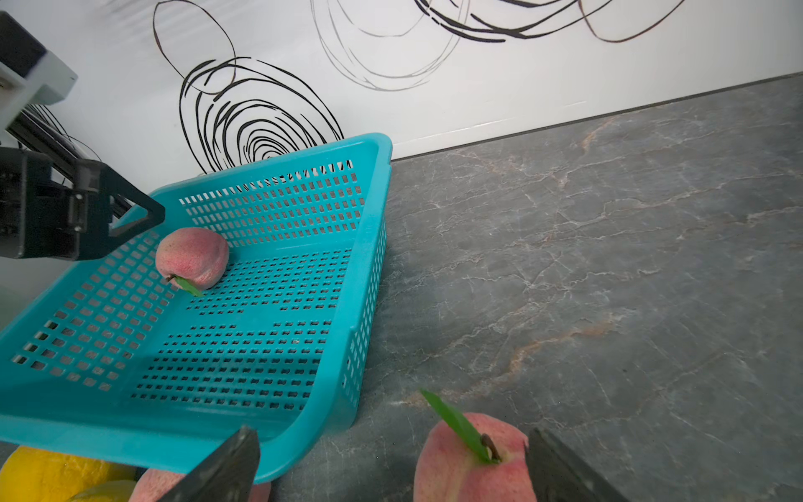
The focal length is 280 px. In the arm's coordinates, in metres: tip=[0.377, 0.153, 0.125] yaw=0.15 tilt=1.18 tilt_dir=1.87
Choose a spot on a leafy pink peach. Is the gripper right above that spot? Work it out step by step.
Leafy pink peach: at (473, 471)
Spot straight below the gripper: (436, 439)
Gap right in the image ≈ 0.016 m
Gap up in the image ≈ -0.013 m
Image right, in the arm's axes = (cos(yaw), sin(yaw)) = (cos(0.15), sin(0.15)) = (0.989, 0.149)
Image up, in the arm's axes = (-sin(yaw), cos(yaw)) = (-0.149, 0.989)
Move = gap right × image right + gap up × image up = 0.016 × (0.989, 0.149) + (-0.013) × (-0.149, 0.989) = (0.018, -0.010) m
New position = tip + move = (0.377, 0.153) + (0.018, -0.010) = (0.395, 0.143) m
Distance to move = √(0.018² + (-0.010)²) = 0.021 m
Lined up (within 0.02 m)? 0.021 ≥ 0.02, so no
